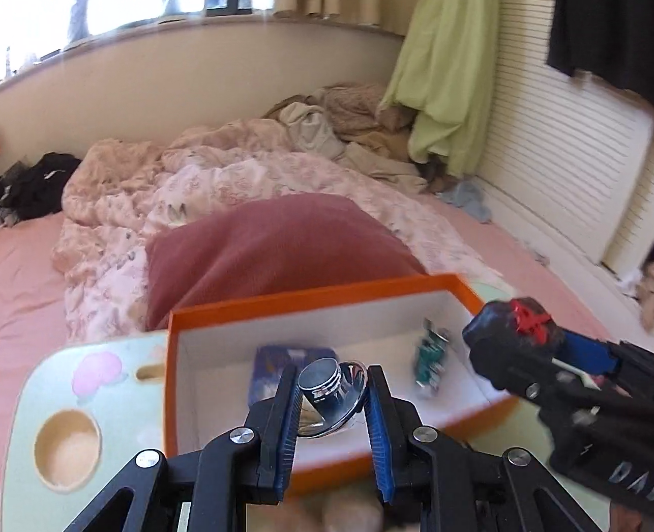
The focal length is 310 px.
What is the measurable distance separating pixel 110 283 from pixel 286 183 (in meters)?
0.38

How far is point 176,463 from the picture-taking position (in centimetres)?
7.1

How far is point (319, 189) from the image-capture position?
0.85 m

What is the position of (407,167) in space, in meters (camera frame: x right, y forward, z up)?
(0.300, 1.109, 0.375)

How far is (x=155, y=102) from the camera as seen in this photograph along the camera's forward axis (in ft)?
3.41

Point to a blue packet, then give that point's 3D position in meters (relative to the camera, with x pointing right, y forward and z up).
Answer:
[268,368], at (-0.049, 0.245, -0.084)

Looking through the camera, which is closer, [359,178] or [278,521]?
[278,521]

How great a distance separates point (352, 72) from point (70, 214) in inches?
48.76

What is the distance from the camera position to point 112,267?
1.648ft

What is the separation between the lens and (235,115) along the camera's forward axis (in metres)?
1.20

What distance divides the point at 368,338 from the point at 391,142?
99.0 cm

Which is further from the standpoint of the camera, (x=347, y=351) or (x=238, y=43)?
(x=238, y=43)

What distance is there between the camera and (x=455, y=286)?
0.941 ft

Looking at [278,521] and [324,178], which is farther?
[324,178]

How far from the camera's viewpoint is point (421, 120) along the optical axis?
3.119ft

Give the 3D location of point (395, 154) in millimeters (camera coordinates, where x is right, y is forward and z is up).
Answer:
(254, 1106, 425)

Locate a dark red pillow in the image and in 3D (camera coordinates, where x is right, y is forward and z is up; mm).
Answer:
[270, 250], at (-68, 374, 19)

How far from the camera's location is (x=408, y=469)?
0.227 ft

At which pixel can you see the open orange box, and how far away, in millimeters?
(306, 302), 258 millimeters

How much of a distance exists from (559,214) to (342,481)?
0.96m
